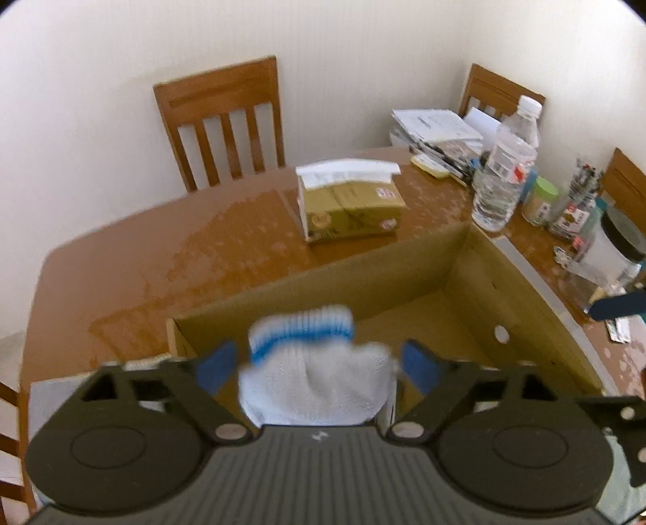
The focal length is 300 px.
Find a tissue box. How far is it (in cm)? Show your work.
Location: (348, 197)
Edges: (347, 159), (355, 235)
Size in the image = sqrt((355 - 347)**2 + (235 - 159)**2) = 76 px
Real size ~ 10.0 cm
Distance from the camera = focal length * real size / size in the image = 300 * 10.0 / 76 = 39.5 cm
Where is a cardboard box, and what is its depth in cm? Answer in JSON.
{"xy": [443, 288], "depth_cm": 34.0}
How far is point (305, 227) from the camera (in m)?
0.384
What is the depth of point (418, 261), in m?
0.275
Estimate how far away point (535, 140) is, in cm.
29.5
